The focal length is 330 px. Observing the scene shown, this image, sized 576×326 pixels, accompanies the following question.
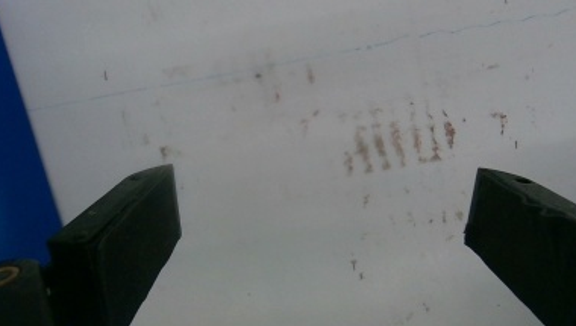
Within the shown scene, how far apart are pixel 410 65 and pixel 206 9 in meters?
0.128

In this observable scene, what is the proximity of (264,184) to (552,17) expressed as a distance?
20.3cm

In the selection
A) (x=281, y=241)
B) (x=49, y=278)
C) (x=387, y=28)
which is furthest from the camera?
(x=281, y=241)

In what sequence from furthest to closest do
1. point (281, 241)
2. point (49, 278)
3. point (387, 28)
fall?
point (281, 241), point (387, 28), point (49, 278)

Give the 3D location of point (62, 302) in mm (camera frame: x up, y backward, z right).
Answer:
(-27, -62, -43)

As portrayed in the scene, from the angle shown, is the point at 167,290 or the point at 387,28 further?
the point at 167,290

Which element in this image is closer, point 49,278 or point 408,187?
point 49,278

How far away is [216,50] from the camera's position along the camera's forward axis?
0.652 ft

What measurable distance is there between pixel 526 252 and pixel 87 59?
0.232 meters

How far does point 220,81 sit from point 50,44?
0.106 metres

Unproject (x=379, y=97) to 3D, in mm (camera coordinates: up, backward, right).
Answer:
(40, -203, 57)

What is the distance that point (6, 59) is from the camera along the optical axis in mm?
196

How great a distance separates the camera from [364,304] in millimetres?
225

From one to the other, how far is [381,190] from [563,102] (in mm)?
126

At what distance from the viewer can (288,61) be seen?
0.200m

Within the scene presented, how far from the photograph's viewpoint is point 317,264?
221 mm

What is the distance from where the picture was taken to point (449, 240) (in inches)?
8.58

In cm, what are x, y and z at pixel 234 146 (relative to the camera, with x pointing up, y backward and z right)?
(1.1, -20.8, -3.4)

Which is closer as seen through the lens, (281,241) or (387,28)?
(387,28)

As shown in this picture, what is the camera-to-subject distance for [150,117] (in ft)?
0.673

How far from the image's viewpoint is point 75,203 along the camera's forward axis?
0.701 feet

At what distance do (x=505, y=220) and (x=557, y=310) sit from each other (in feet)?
0.063

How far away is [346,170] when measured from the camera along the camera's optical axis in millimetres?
210
